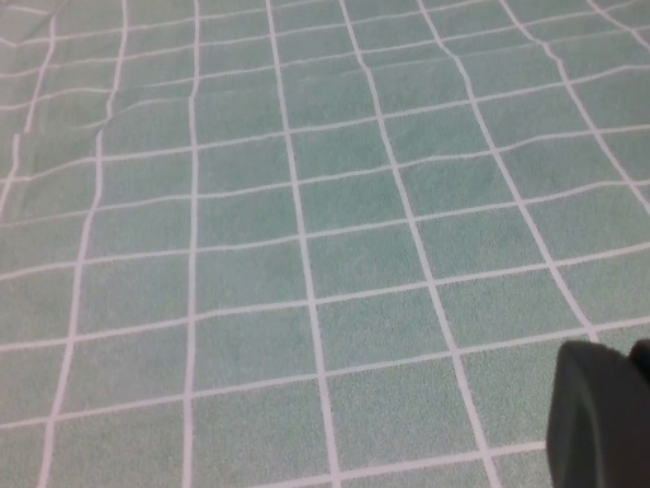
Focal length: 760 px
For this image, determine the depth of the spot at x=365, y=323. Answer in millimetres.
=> Around 284 millimetres
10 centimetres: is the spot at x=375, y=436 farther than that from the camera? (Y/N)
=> Y
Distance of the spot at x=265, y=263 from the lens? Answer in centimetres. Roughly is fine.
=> Around 31 centimetres
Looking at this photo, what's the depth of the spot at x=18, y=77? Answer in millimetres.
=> Around 449 millimetres
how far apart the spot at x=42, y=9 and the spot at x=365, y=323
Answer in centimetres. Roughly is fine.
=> Around 36 centimetres
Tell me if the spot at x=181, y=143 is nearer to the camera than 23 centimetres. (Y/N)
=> N
